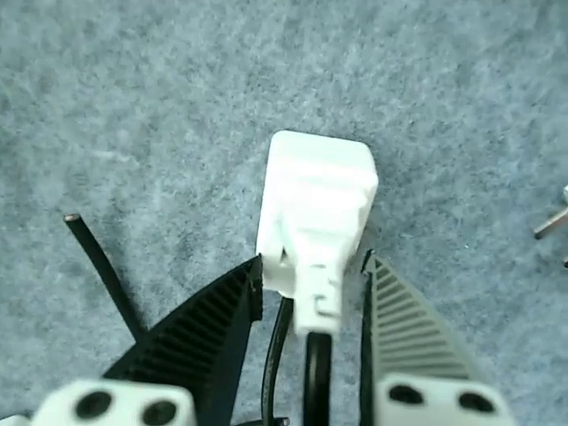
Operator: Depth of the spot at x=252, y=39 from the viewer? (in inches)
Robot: 4.2 inches.
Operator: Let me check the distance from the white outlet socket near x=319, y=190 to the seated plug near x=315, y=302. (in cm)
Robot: 3.1 centimeters.
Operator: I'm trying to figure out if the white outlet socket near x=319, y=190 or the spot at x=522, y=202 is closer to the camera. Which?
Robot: The white outlet socket near x=319, y=190.
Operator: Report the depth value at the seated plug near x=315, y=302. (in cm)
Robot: 10.9 centimeters.
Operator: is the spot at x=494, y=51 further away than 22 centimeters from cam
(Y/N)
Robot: N.
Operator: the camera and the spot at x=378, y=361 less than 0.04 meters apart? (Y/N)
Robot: N.
